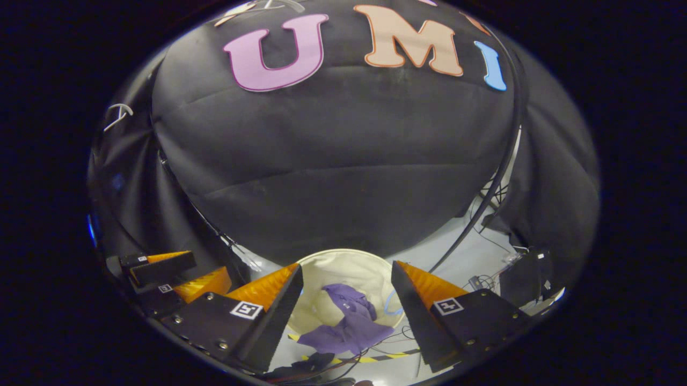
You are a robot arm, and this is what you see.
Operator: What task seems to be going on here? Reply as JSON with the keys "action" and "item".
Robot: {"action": "putting into or taking out of a round container", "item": "purple cloth"}
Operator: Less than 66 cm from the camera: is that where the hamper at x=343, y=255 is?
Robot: yes
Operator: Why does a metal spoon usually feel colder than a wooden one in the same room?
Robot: Metal conducts heat away from your hand faster than wood does.
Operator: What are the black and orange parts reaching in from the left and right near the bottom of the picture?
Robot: They are the fingers of a gripper.
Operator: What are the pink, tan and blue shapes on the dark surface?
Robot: Capital letters
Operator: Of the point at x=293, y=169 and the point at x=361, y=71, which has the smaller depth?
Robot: the point at x=361, y=71
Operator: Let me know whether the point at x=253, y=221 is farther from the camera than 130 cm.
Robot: no
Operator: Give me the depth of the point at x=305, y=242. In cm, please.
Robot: 73.2 cm
